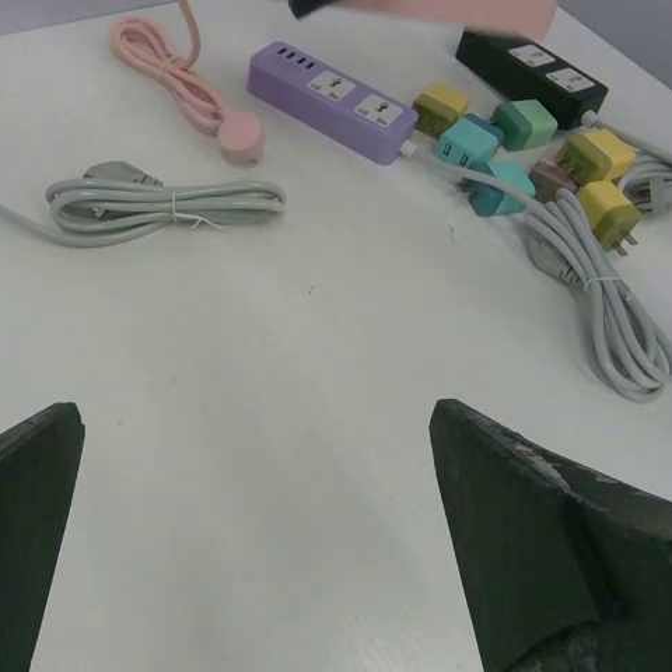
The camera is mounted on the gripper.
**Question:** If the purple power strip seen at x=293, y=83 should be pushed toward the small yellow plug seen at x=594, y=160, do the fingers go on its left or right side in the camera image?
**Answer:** left

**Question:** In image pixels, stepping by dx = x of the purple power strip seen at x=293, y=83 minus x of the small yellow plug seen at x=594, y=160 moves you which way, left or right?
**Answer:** left

